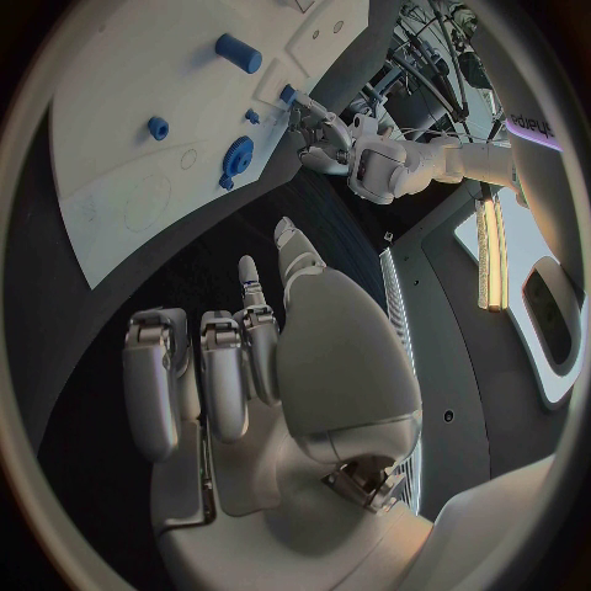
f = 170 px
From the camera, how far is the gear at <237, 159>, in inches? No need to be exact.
Roughly 9 in from the viewpoint.
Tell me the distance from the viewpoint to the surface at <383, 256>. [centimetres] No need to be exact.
I'd say 289 cm.
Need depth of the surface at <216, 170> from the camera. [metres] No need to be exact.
Estimated at 0.21 m.
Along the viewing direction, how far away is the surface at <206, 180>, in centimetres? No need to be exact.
Around 21 cm.
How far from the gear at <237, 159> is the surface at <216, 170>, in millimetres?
Around 35 mm, point to point.
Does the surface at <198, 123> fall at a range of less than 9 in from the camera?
Yes
